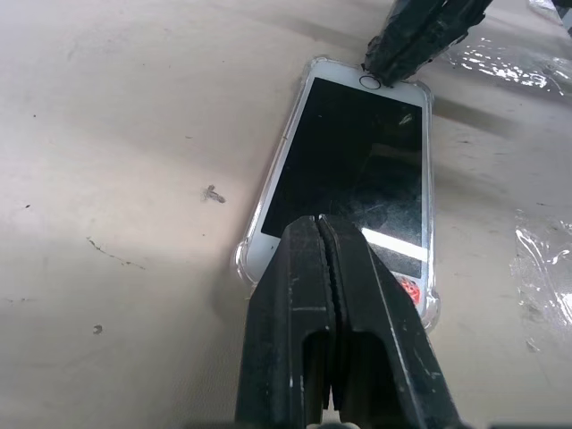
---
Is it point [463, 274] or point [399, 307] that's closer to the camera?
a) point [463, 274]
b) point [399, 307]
b
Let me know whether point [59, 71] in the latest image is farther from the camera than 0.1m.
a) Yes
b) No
a
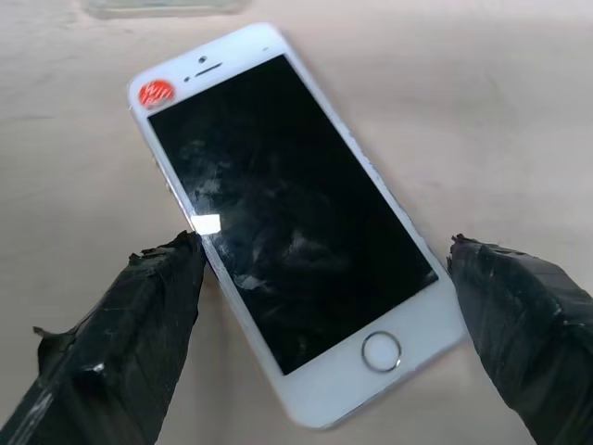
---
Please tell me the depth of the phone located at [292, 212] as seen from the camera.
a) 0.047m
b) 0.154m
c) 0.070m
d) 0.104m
d
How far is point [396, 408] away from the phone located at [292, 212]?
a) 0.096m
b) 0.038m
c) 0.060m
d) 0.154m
c
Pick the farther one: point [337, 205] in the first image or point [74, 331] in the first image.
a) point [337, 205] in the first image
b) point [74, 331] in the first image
a
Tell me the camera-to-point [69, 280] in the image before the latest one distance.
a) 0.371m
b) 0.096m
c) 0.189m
b
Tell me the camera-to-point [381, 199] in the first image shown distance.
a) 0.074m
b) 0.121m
b
